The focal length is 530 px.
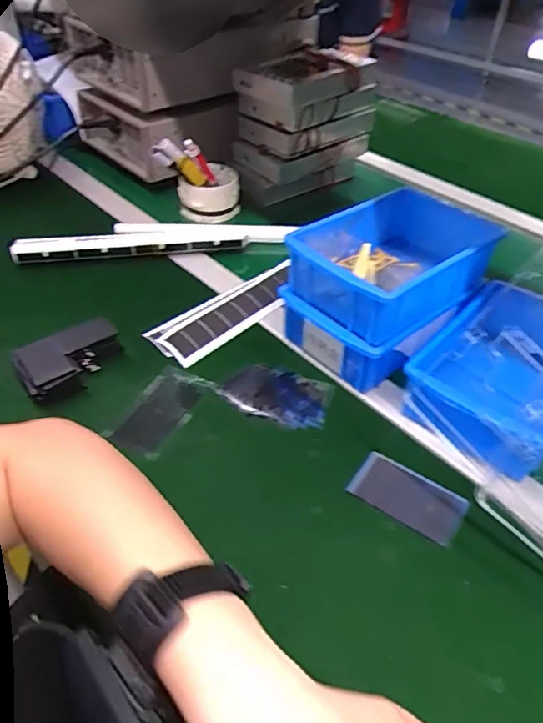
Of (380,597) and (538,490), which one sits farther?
(538,490)

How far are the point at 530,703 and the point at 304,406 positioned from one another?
285mm

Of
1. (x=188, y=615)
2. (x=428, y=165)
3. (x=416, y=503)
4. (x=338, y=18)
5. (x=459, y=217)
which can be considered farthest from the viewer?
(x=338, y=18)

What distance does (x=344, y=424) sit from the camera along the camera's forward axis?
0.51 metres

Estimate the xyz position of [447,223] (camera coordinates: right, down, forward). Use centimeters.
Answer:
(20.7, -16.2, 62.6)

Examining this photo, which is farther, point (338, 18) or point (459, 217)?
point (338, 18)

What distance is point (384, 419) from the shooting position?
51.3 centimetres

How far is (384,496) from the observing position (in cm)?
45.1

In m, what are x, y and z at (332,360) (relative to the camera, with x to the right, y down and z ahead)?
(0.062, -0.001, 0.546)

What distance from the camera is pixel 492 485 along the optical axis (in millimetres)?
444

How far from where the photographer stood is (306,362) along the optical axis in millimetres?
570

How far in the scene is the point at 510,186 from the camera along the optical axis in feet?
3.28

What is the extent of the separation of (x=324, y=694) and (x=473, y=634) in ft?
0.60

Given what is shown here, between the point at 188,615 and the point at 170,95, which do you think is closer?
the point at 188,615

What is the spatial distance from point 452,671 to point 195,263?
1.715 feet

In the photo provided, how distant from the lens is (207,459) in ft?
1.51

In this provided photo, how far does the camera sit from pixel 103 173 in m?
0.90

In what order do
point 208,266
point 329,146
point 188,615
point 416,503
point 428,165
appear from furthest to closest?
point 428,165, point 329,146, point 208,266, point 416,503, point 188,615

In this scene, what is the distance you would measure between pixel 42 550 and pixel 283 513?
0.640 ft

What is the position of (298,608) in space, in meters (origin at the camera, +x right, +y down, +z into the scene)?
(0.019, 0.177, 0.384)

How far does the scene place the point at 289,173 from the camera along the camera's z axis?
2.639 ft

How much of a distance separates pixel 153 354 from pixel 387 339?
0.812 feet

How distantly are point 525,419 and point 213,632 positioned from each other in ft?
1.00
